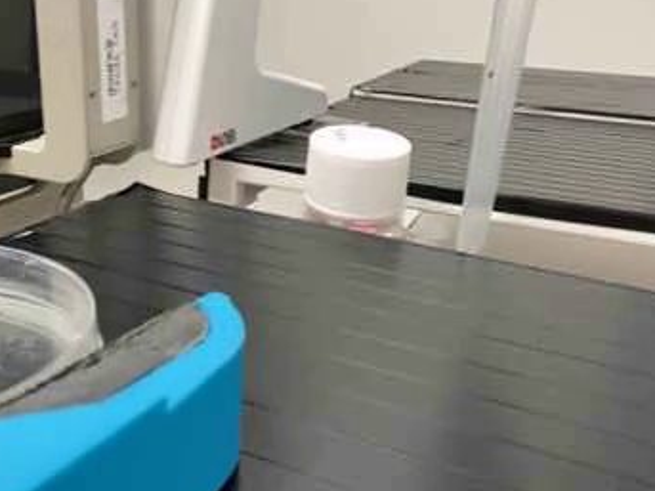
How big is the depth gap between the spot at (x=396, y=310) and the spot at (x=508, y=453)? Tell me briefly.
5.8 cm, approximately.
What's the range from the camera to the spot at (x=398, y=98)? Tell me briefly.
51.4 cm or so.
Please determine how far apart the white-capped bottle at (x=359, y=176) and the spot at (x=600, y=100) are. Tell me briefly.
28.3 cm
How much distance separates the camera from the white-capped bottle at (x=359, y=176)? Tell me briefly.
It's about 29.7 cm away.
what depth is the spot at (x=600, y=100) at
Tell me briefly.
I'd say 52.7 cm.
